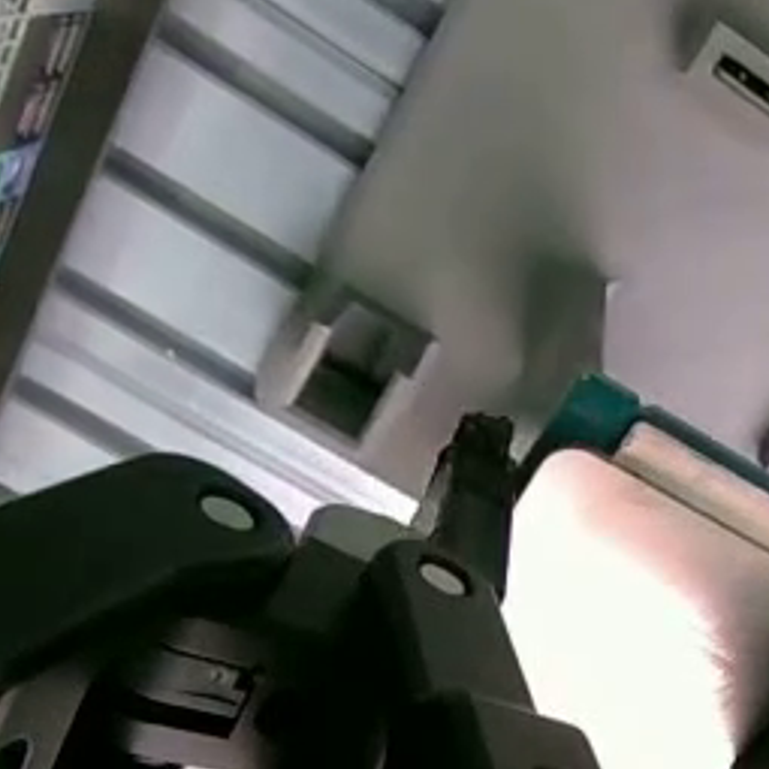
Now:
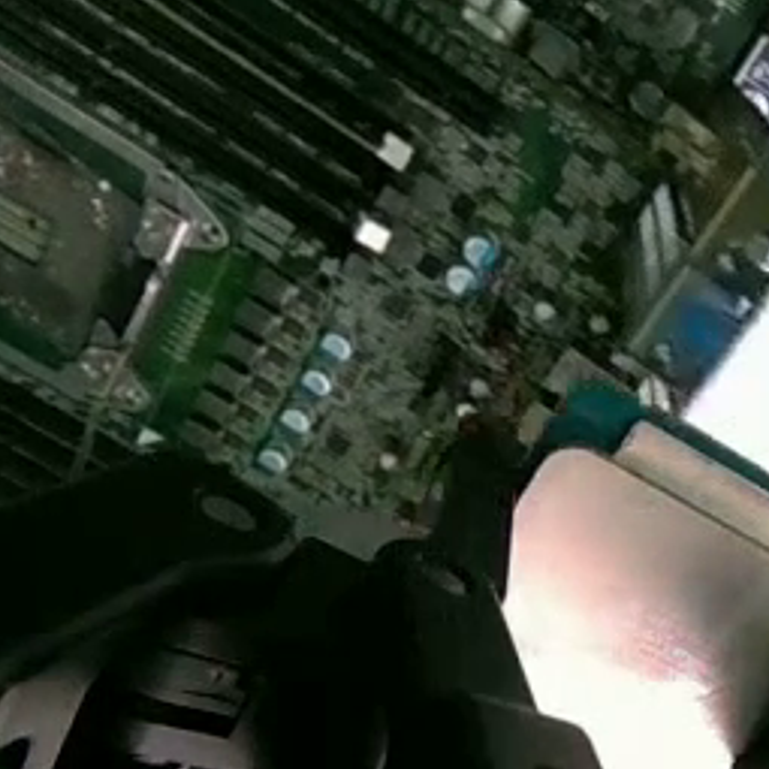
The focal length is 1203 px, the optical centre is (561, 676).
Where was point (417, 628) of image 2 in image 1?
on the gripper
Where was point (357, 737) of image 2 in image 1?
on the gripper
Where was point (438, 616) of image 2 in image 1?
on the gripper
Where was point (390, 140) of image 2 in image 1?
out of view
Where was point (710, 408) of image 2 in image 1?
out of view
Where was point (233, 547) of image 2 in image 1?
on the gripper
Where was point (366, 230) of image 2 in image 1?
out of view
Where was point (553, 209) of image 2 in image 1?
out of view
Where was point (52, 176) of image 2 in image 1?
out of view
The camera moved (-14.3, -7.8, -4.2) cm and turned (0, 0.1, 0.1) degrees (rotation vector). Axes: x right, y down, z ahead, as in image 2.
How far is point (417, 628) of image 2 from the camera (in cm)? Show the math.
In image 1: it moves with the camera, so can't triangulate
Depth ≈ 9.9 cm
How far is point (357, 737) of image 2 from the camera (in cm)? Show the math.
In image 1: it moves with the camera, so can't triangulate
Depth ≈ 10.3 cm
